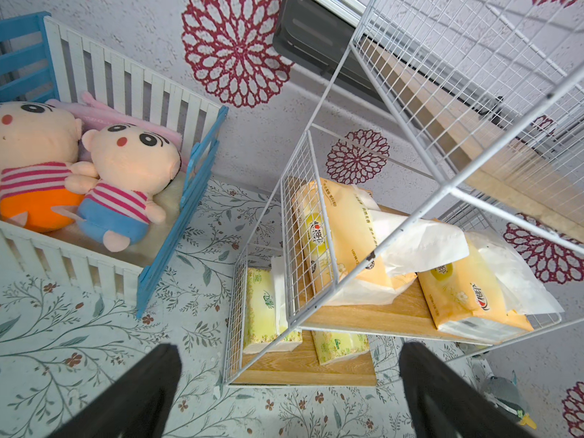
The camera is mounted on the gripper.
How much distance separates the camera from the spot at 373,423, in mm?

About 441 mm.

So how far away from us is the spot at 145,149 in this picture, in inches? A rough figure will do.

About 14 in.

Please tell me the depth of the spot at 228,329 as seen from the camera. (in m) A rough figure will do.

About 0.43 m.

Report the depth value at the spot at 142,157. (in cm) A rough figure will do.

About 34 cm.

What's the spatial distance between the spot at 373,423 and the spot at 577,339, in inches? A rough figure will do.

About 22 in.

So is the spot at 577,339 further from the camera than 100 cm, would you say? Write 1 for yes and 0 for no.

0

